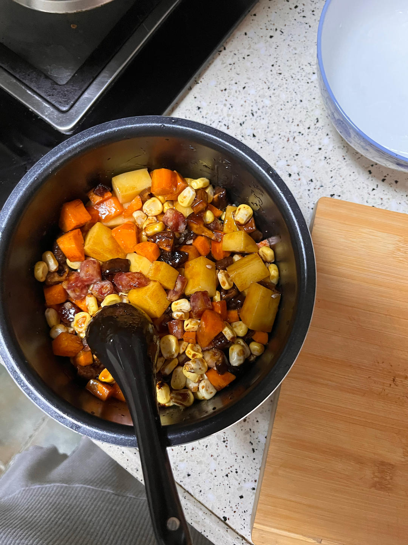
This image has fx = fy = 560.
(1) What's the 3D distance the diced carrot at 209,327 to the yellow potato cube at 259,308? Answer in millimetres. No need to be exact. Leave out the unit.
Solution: 34
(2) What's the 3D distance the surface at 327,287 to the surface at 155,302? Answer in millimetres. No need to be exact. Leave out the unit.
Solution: 123
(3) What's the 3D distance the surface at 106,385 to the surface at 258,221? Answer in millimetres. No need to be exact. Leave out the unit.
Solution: 145
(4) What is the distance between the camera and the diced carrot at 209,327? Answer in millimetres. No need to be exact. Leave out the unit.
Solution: 358
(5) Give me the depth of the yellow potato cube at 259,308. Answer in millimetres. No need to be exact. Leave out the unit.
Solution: 353
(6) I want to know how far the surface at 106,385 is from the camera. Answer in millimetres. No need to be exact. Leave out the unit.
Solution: 356
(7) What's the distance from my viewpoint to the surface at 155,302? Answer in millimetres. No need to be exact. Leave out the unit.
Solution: 357
